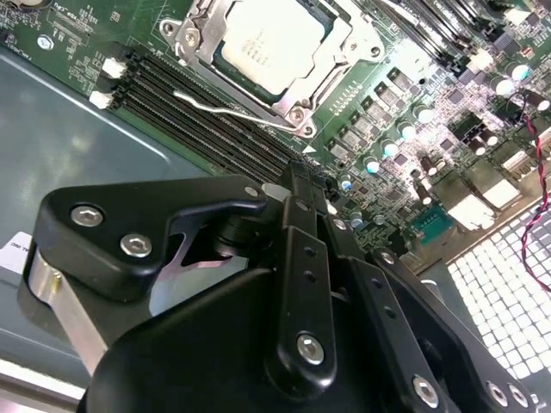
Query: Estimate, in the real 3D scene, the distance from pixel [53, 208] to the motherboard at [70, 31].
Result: ~6.3 inches
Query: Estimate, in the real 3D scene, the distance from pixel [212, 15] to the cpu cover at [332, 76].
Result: ~2.7 inches
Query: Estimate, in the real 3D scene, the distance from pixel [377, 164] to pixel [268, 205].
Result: ~4.4 inches
